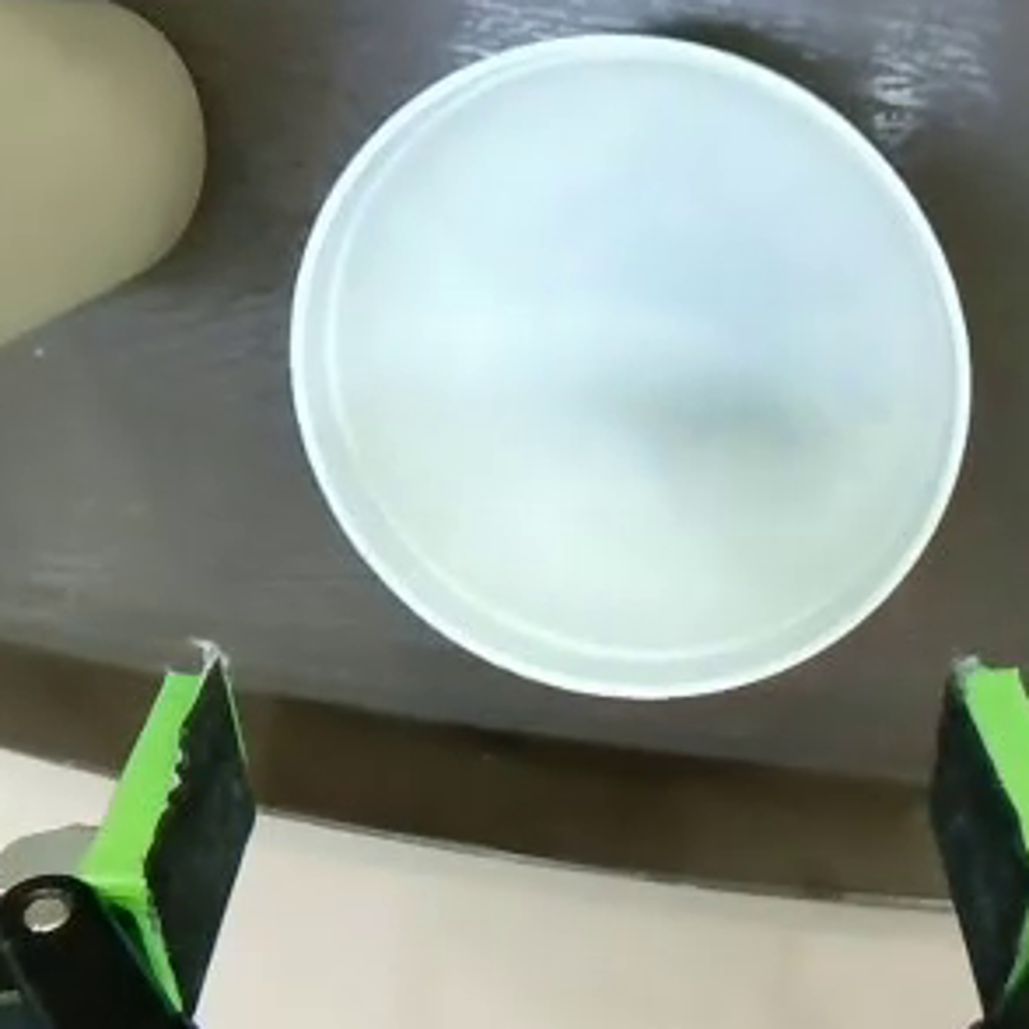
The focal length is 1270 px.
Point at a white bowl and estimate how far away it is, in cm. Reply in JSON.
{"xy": [628, 365], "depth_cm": 25.6}
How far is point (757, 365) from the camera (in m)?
0.250
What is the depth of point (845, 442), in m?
0.248
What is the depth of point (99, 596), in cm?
31.2
